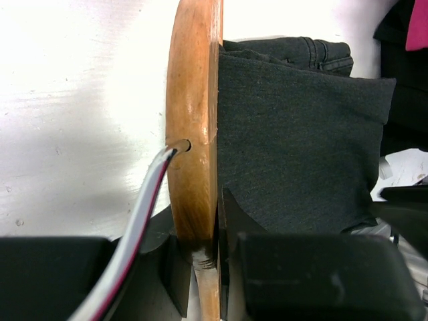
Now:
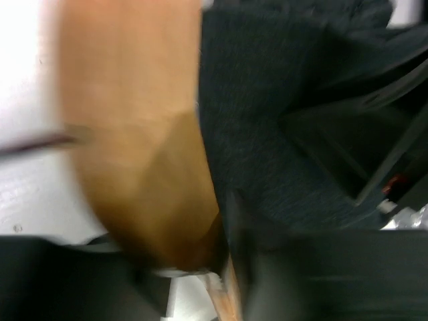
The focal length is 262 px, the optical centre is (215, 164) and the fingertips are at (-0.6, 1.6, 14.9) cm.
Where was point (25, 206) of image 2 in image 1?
[29, 202]
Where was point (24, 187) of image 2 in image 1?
[32, 185]
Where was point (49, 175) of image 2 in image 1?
[55, 177]
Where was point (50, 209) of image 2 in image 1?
[51, 208]
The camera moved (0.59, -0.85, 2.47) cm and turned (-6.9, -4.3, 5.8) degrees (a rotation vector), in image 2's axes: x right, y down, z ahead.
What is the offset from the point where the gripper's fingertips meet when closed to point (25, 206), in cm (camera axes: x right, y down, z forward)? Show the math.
Same point in image 1: (29, 202)
Lens distortion: small
Without the rotation = (29, 202) rotated by (6.9, 4.3, -5.8) degrees = (62, 186)
Parallax in x = 62 − 25 = 37 px
Pixels from centre = 62 − 215 = -153 px
Depth = (focal length × move right − pixels from centre × move ahead) / parallax = (262 × 0.59 − (-153) × 2.47) / 37 = (154.58 − (-377.91)) / 37 = 532.49 / 37 = 14.4 cm
Right of the camera ≈ -10.6 cm
Down from the camera ≈ 2.4 cm
Offset = (right, down, depth) − fingertips = (-10.6, 2.4, 14.4) − (-0.6, 1.6, 14.9) = (-10.0, 0.8, -0.5) cm
Between the fingers? no
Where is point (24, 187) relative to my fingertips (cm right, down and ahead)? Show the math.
Same point in image 1: (32, 185)
Lens distortion: small
Without the rotation = (32, 185) rotated by (6.9, 4.3, -5.8) degrees = (62, 170)
Parallax in x = 62 − 24 = 38 px
Pixels from centre = 62 − 215 = -153 px
Depth = (focal length × move right − pixels from centre × move ahead) / parallax = (262 × 0.59 − (-153) × 2.47) / 38 = (154.58 − (-377.91)) / 38 = 532.49 / 38 = 14.0 cm
Right of the camera ≈ -10.4 cm
Down from the camera ≈ 1.3 cm
Offset = (right, down, depth) − fingertips = (-10.4, 1.3, 14.0) − (-0.6, 1.6, 14.9) = (-9.8, -0.3, -0.9) cm
Between the fingers? no
